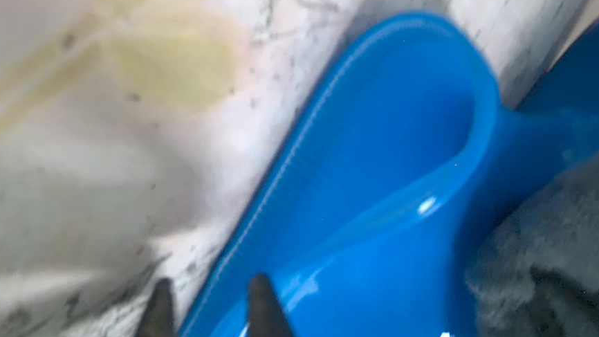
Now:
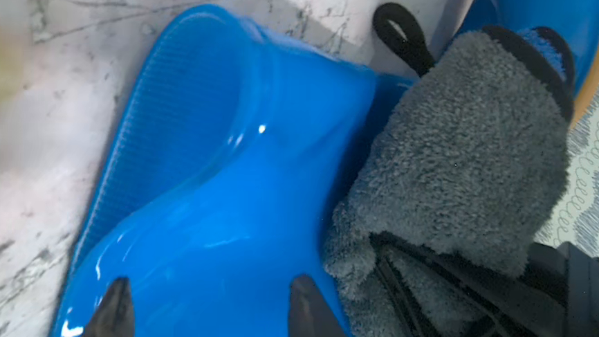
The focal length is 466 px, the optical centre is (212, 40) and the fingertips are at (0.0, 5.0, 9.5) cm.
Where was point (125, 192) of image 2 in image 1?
[278, 211]
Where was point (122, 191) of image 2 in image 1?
[276, 209]
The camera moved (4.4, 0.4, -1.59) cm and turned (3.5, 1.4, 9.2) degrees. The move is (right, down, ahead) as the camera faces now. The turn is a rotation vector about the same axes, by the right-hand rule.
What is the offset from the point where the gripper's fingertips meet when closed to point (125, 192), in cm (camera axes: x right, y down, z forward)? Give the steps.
Same point in image 1: (278, 211)
Lens distortion: small
With the camera's turn undone = (278, 211) rotated by (-3.5, -1.4, -9.2) degrees = (297, 231)
Shift in x = 297 − 125 = 172 px
Pixels from centre = 297 − 212 = 85 px
Depth = (focal length × move right − pixels from centre × move ahead) ÷ shift = (466 × 4.4 − 85 × (-1.59)) ÷ 172 = (2050.4 − (-135.15)) ÷ 172 = 2185.55 ÷ 172 = 12.7 cm
Right of the camera ≈ -2.4 cm
Down from the camera ≈ 3.9 cm
Offset = (right, down, depth) − fingertips = (-2.4, 3.9, 12.7) − (0.0, 5.0, 9.5) = (-2.4, -1.1, 3.2) cm
If I closed now, would that point be between the fingertips? no
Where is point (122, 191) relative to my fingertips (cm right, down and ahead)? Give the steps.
Same point in image 1: (276, 209)
Lens distortion: small
With the camera's turn undone = (276, 209) rotated by (-3.5, -1.4, -9.2) degrees = (295, 229)
Shift in x = 295 − 122 = 173 px
Pixels from centre = 295 − 212 = 83 px
Depth = (focal length × move right − pixels from centre × move ahead) ÷ shift = (466 × 4.4 − 83 × (-1.59)) ÷ 173 = (2050.4 − (-131.97)) ÷ 173 = 2182.37 ÷ 173 = 12.6 cm
Right of the camera ≈ -2.4 cm
Down from the camera ≈ 3.8 cm
Offset = (right, down, depth) − fingertips = (-2.4, 3.8, 12.6) − (0.0, 5.0, 9.5) = (-2.4, -1.2, 3.1) cm
If I closed now, would that point be between the fingertips? no
